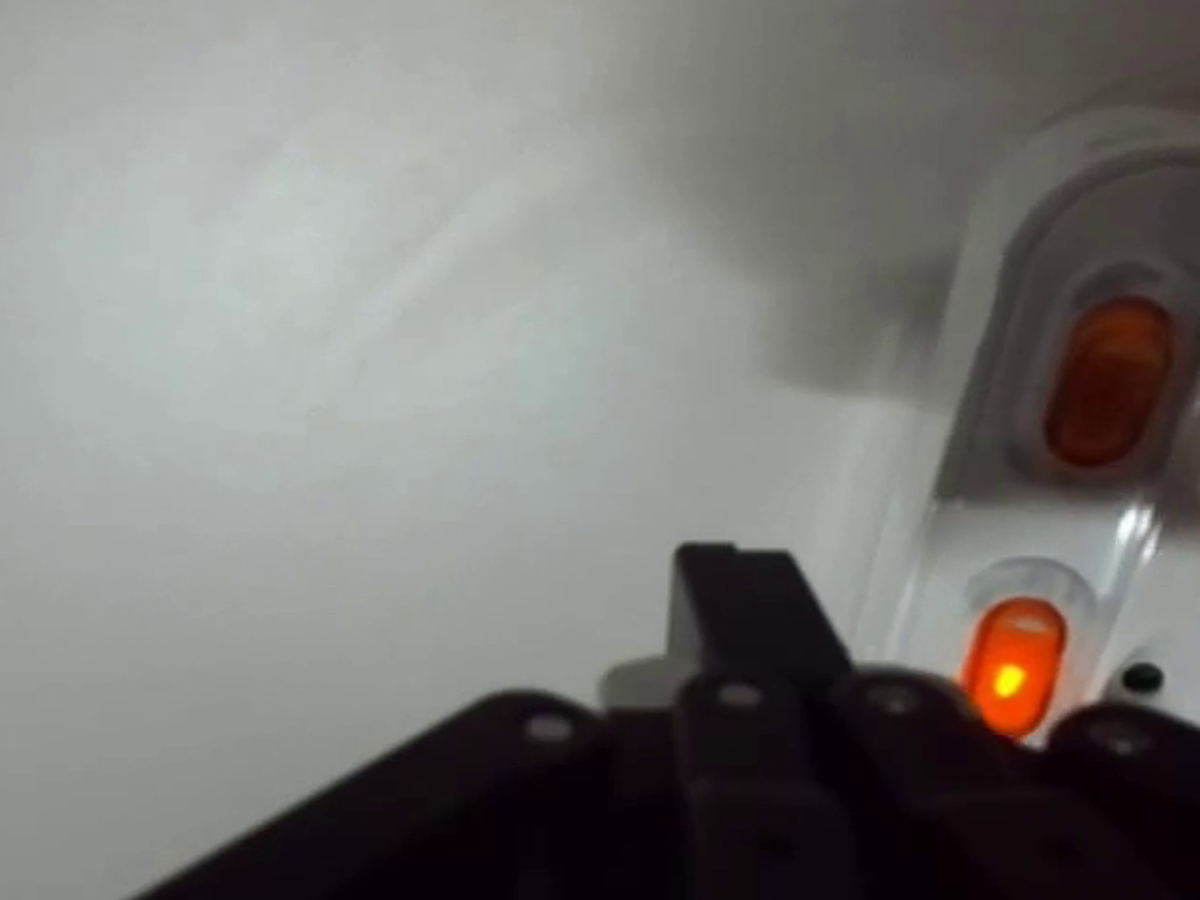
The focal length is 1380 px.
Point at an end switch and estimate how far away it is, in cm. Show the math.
Pixel: (1110, 381)
Opposite edges: (1082, 469), (1138, 296)
Apparent span = √((1138 − 1082)² + (469 − 296)²) = 182 px
Physical span ≈ 2.4 cm
Depth = focal length × physical span / apparent span = 1380 × 2.4 / 182 = 18.2 cm
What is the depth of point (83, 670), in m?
0.276
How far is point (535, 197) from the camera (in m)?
0.217
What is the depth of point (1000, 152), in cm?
20.0
